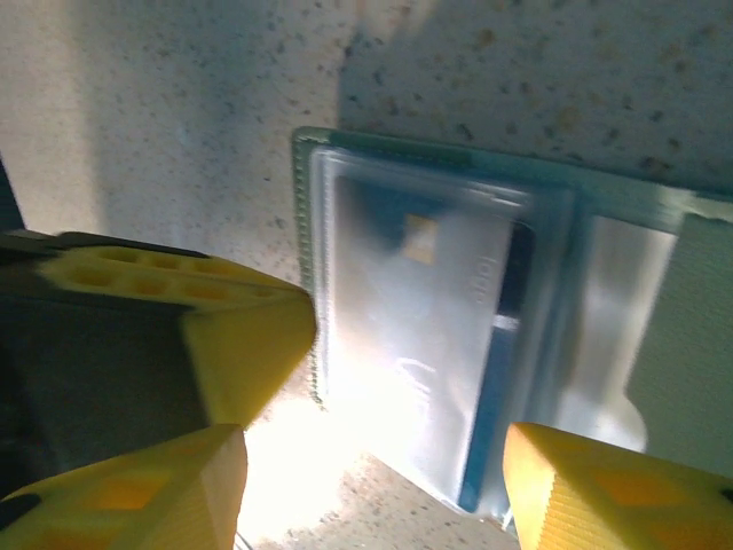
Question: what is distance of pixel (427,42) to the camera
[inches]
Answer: 4.0 inches.

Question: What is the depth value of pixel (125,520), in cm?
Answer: 5.8 centimetres.

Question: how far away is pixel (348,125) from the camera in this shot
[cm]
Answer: 12.7 centimetres.

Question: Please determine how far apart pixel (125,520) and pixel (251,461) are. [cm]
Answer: 22.6 centimetres.

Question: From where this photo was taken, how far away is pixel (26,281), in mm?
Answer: 89 millimetres.

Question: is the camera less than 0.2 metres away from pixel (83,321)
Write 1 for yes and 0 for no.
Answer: 1

